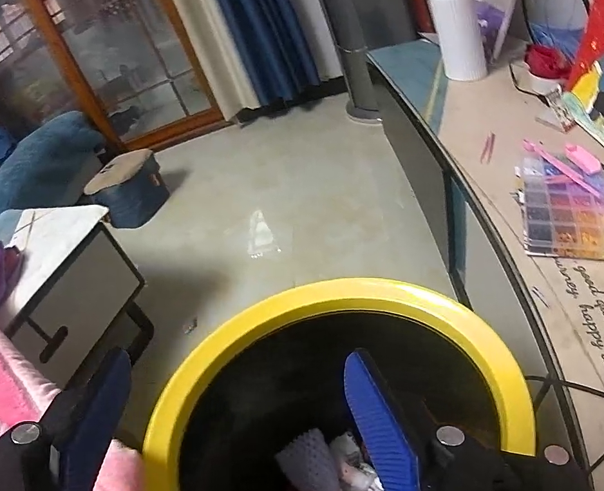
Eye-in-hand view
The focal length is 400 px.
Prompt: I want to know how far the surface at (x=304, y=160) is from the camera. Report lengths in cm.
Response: About 158.0 centimetres.

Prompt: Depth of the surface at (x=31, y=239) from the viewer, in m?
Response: About 0.849 metres.

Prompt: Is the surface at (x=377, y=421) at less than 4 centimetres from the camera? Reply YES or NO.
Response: NO.

